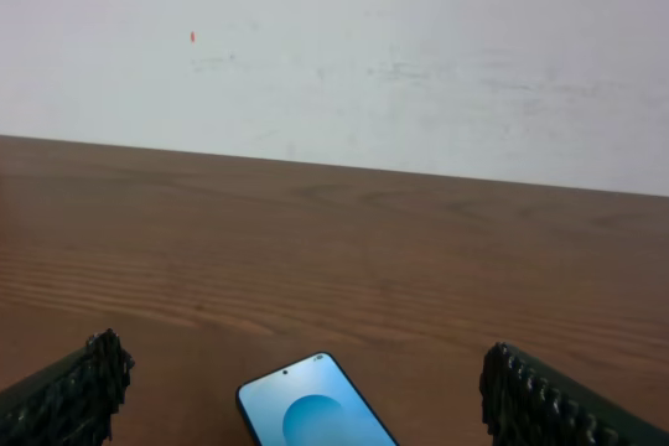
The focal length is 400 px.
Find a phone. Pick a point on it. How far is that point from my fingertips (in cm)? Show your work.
Where the fingertips would meet: pixel (300, 365), depth ≈ 9.5 cm
Phone: pixel (302, 404), depth ≈ 26.1 cm
Ahead = object depth - fingertip depth = 26.1 - 9.5 = 16.6 cm
Right of the fingertips ≈ 0.0 cm
Down from the fingertips ≈ 8.4 cm
Straight-line distance = √(ahead² + right² + down²) = √(16.6² + 0.0² + 8.4²) = 18.6 cm
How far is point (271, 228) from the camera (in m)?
0.46
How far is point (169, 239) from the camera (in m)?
0.42
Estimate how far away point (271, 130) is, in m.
0.60
